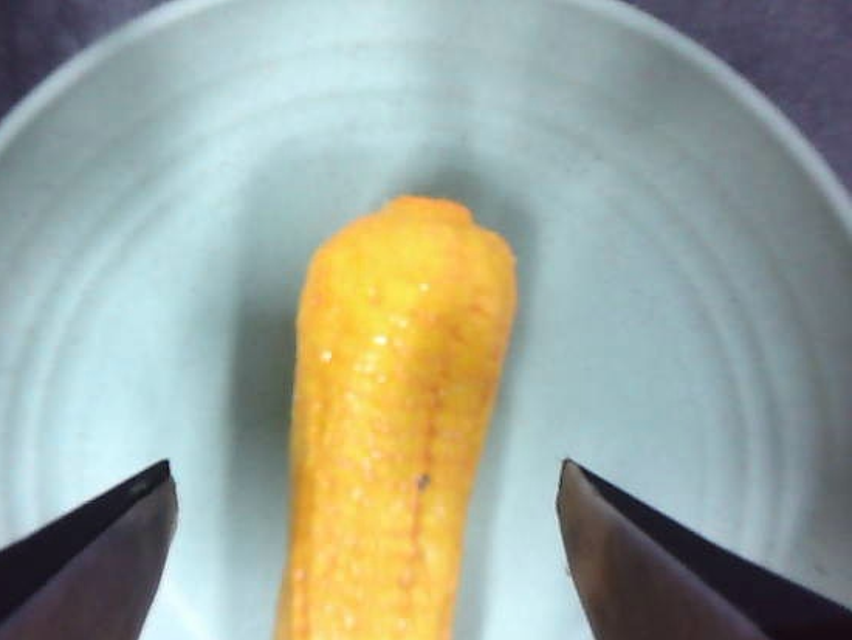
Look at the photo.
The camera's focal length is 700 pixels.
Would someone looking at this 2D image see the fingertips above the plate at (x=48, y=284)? no
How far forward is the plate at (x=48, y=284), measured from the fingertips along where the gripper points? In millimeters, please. 23 mm
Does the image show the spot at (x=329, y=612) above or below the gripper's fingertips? below
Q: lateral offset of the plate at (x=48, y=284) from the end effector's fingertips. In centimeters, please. left 6.5 cm
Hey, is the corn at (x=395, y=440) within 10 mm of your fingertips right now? no
